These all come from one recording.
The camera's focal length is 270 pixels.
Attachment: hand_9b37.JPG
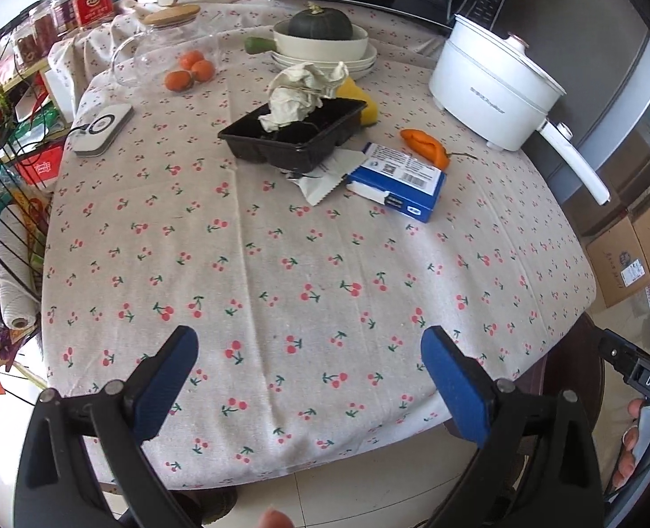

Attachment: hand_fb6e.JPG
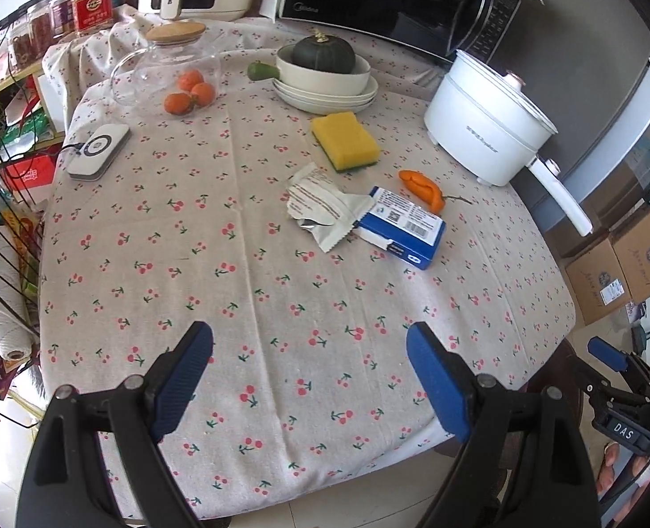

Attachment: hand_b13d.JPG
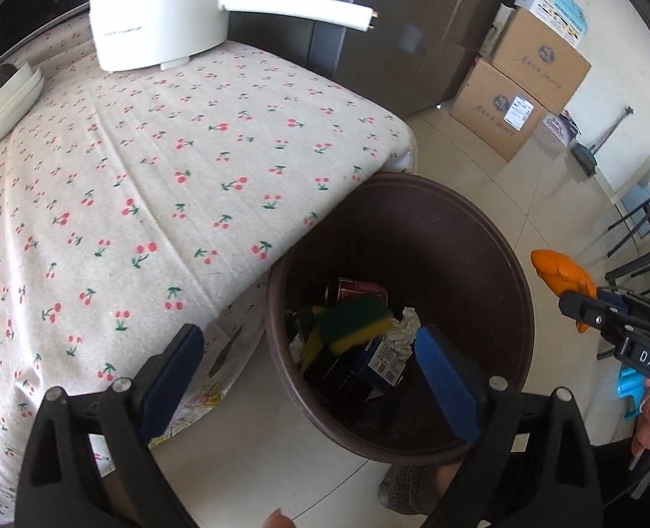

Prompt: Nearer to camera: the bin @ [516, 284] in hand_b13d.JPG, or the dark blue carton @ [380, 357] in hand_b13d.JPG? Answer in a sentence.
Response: Looking at the bin @ [516, 284] in hand_b13d.JPG and the dark blue carton @ [380, 357] in hand_b13d.JPG, the camera sits closer to the bin.

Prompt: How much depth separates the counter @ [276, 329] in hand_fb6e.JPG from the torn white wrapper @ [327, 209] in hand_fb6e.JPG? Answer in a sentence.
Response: The depth of the torn white wrapper @ [327, 209] in hand_fb6e.JPG exceeds that of the counter @ [276, 329] in hand_fb6e.JPG by 4.2 centimeters.

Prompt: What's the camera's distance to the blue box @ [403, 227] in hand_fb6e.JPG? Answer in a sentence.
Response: Relative to the camera, the blue box @ [403, 227] in hand_fb6e.JPG sits at a depth of 26.9 centimeters.

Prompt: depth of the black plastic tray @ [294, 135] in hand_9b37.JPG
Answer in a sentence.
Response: Seen from the camera, the black plastic tray @ [294, 135] in hand_9b37.JPG lies at a depth of 23.5 centimeters.

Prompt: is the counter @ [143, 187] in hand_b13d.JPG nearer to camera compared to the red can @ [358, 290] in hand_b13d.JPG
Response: Yep.

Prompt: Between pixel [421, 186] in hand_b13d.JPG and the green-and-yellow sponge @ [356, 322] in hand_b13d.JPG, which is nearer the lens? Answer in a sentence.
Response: The nearer to the camera, of the green-and-yellow sponge @ [356, 322] in hand_b13d.JPG and pixel [421, 186] in hand_b13d.JPG, is pixel [421, 186] in hand_b13d.JPG.

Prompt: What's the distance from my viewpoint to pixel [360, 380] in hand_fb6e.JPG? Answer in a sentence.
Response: The distance from the camera to pixel [360, 380] in hand_fb6e.JPG is 21.8 centimeters.

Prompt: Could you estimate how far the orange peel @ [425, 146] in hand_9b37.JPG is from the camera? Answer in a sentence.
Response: From where the picture was taken, the orange peel @ [425, 146] in hand_9b37.JPG is about 29.1 centimeters away.

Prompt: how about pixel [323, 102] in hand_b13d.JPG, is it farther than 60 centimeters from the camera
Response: Nope.

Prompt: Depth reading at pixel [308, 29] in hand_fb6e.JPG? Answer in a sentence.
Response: Seen from the camera, pixel [308, 29] in hand_fb6e.JPG lies at a depth of 35.6 centimeters.

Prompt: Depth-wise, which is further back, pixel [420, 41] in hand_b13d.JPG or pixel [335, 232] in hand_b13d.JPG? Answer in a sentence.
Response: Seen from the camera, of pixel [420, 41] in hand_b13d.JPG and pixel [335, 232] in hand_b13d.JPG the further one is pixel [420, 41] in hand_b13d.JPG.

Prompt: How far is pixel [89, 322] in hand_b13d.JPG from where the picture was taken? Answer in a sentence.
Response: Pixel [89, 322] in hand_b13d.JPG appears at a camera distance of 10.7 centimeters.

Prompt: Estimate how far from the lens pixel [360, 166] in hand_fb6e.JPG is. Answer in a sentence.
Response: The camera sees pixel [360, 166] in hand_fb6e.JPG at a depth of 33.6 centimeters.

